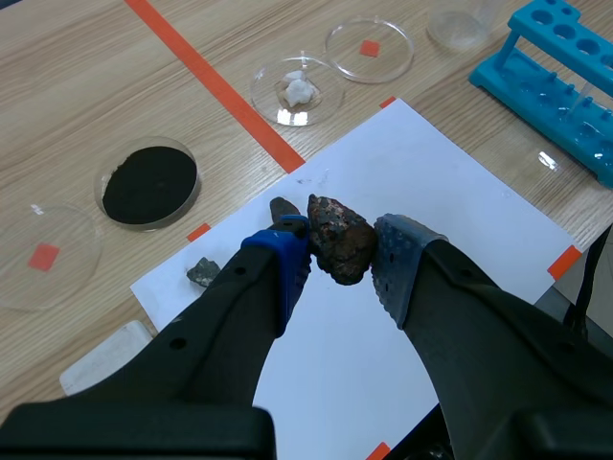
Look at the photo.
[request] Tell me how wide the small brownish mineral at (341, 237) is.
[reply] about 2.6 centimetres
